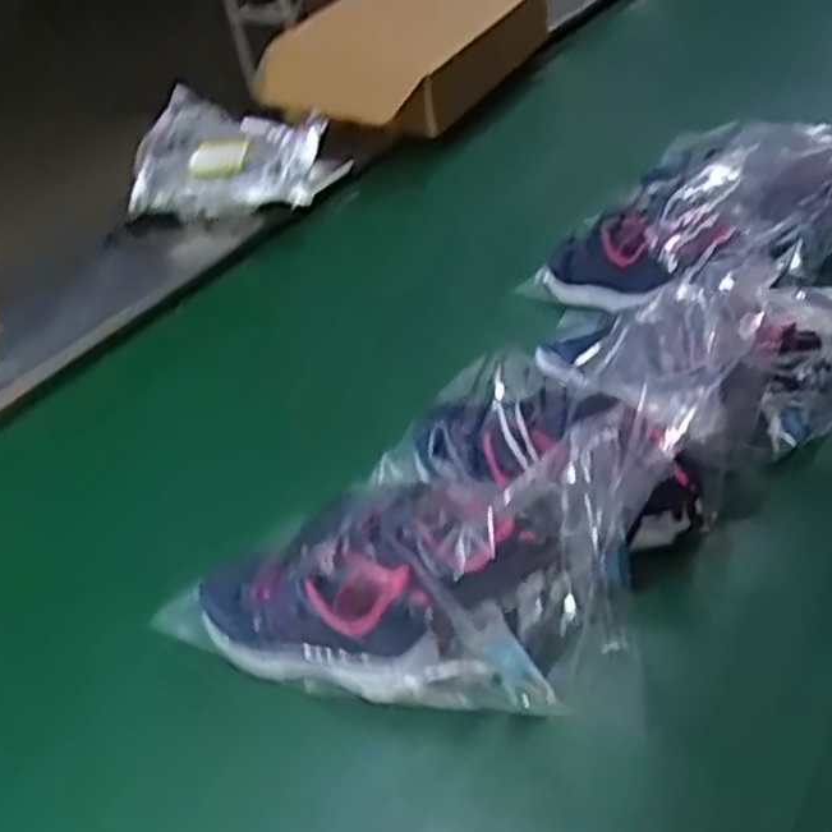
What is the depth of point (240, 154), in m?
1.088
